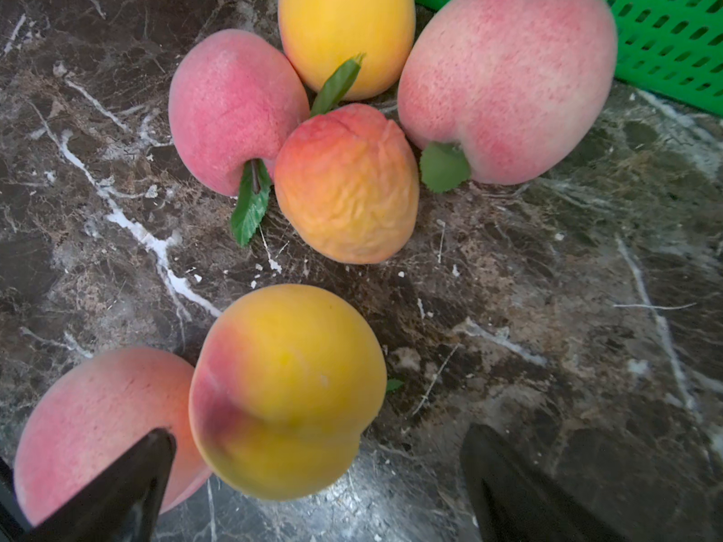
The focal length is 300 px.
To drag a cursor across this photo from the blushed yellow peach near column 287, row 389 to the pink peach near column 99, row 422, which way would you move the mouse, left or right?
A: right
B: left
B
Which way should I push the pink peach near column 99, row 422 to get it farther from the blushed yellow peach near column 287, row 389: right or left, from the camera's view?
A: right
B: left
B
